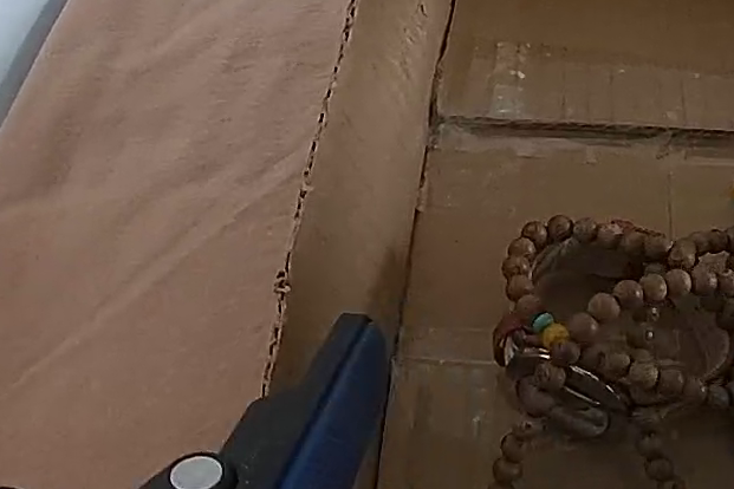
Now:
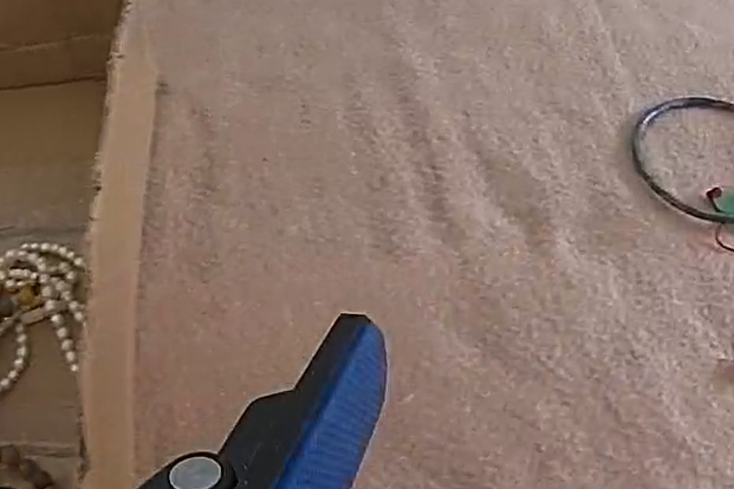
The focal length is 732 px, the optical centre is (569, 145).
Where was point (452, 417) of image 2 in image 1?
out of view
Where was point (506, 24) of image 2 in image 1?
out of view
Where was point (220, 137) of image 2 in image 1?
out of view
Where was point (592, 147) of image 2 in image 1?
out of view
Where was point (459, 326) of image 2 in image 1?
out of view
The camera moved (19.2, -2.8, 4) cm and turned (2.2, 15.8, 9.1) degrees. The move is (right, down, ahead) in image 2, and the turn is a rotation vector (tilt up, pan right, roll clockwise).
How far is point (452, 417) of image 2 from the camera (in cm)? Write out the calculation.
In image 1: out of view, so can't triangulate
Estimated depth ~ 20.8 cm
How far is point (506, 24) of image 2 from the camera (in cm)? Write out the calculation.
In image 1: out of view, so can't triangulate
Estimated depth ~ 33.2 cm
